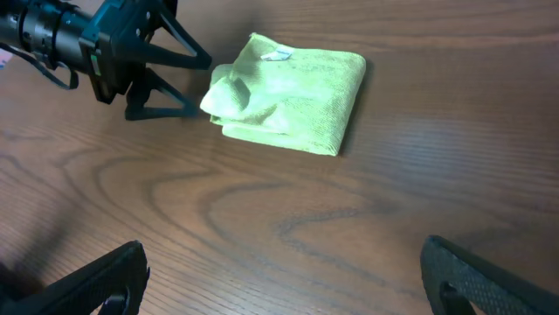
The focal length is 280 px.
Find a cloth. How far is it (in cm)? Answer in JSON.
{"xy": [293, 83], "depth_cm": 28.6}
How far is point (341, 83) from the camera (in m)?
0.28
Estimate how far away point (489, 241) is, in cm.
20.9
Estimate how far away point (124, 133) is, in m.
0.42
